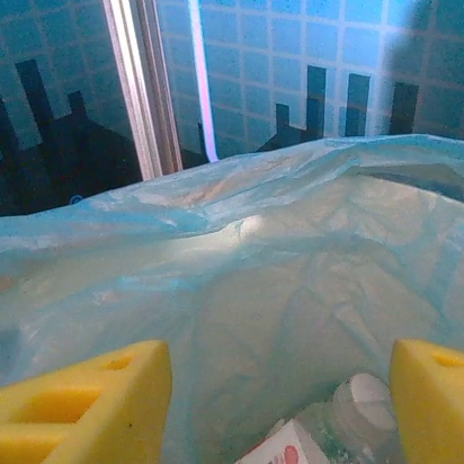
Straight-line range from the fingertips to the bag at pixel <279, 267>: 0.15 m.
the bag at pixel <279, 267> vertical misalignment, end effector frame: 0.07 m down.
